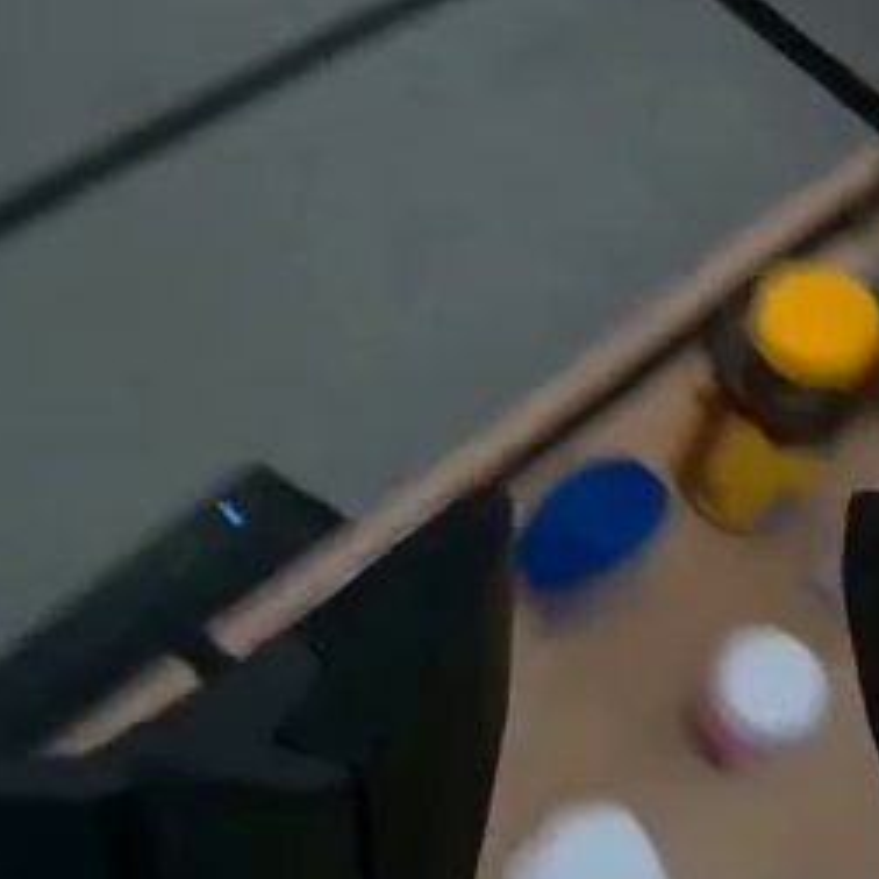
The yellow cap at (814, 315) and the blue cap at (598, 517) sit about 11cm from each other.
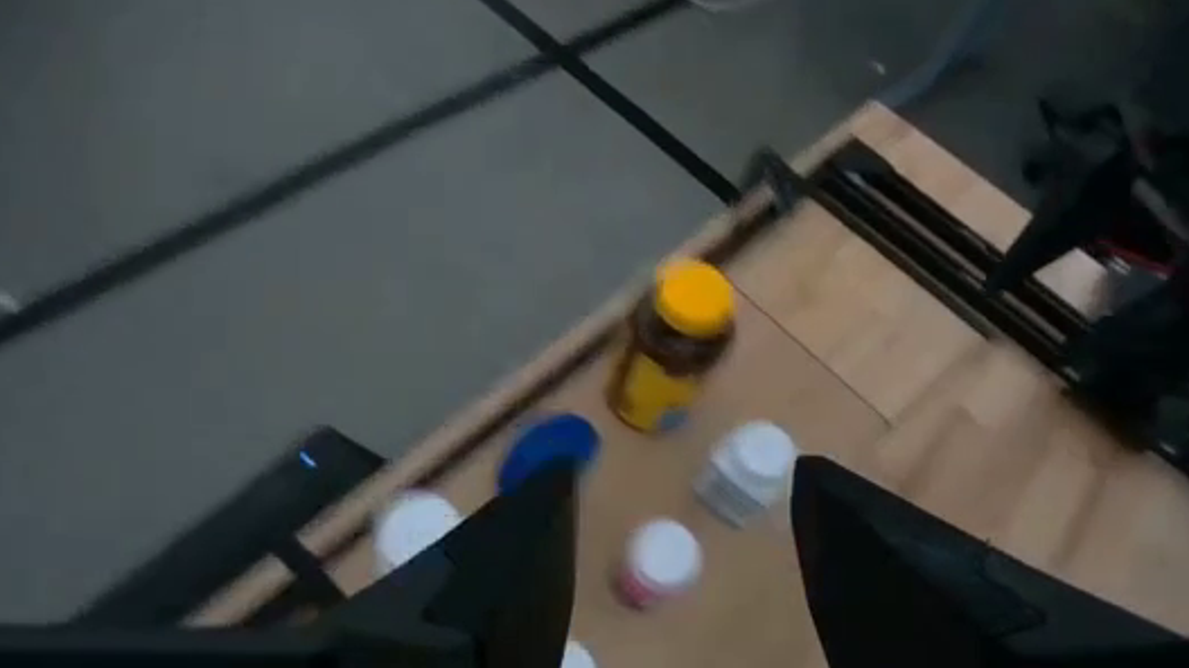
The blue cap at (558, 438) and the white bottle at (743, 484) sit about 13cm from each other.
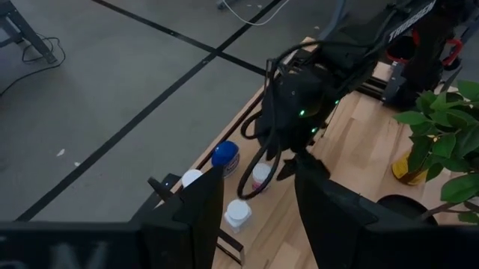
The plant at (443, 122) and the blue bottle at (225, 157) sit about 36cm from each other.
